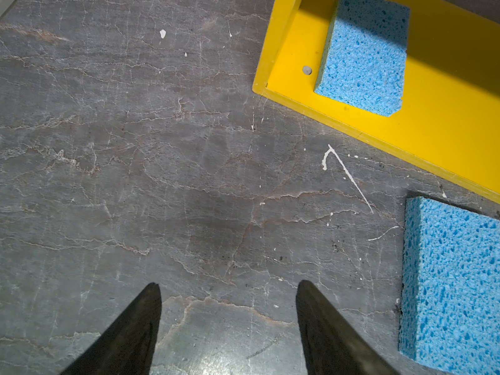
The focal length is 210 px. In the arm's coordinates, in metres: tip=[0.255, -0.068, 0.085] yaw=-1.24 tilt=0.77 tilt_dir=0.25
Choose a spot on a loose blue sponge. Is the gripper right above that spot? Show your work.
Loose blue sponge: at (452, 285)
Going straight down, the gripper lands at: (220, 276)
Offset right in the picture: about 0.184 m
Offset up in the picture: about -0.007 m
Picture right, in the arm's axes = (cos(yaw), sin(yaw)) = (cos(-1.24), sin(-1.24)) = (0.325, -0.946)
Picture up, in the arm's axes = (-sin(yaw), cos(yaw)) = (0.946, 0.325)
Move = offset right * picture right + offset up * picture up = 0.184 * (0.325, -0.946) + (-0.007) * (0.946, 0.325) = (0.053, -0.176) m
Target = tip + move = (0.255, -0.068) + (0.053, -0.176) = (0.308, -0.244) m
Distance to move = sqrt(0.053^2 + (-0.176)^2) = 0.184 m
Lined up (within 0.02 m)? 0.184 >= 0.02, so no
